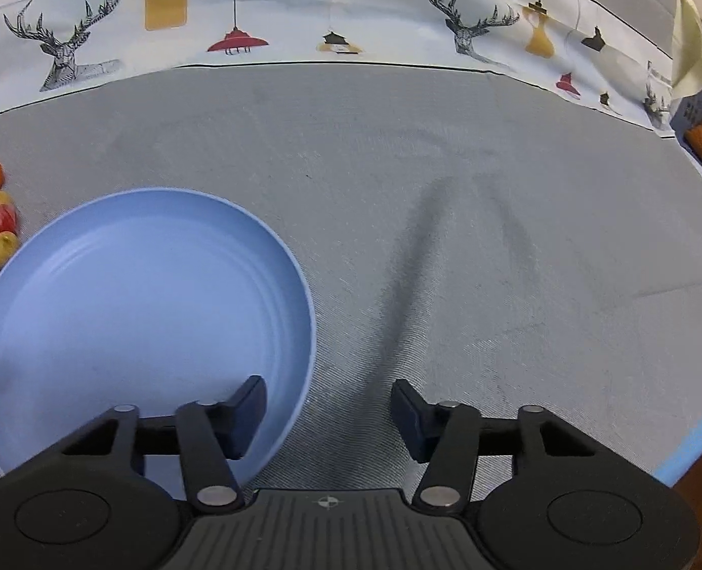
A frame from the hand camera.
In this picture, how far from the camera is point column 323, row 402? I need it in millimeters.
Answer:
Roughly 186 millimeters.
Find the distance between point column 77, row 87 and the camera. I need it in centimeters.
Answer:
The camera is 32.8 centimeters from point column 77, row 87.
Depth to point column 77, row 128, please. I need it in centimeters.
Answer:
Close to 28.3 centimeters.
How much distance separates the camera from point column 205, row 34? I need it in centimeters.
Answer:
Roughly 41.0 centimeters from the viewpoint.
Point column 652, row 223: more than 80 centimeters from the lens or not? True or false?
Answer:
false
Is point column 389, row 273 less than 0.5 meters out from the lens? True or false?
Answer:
true
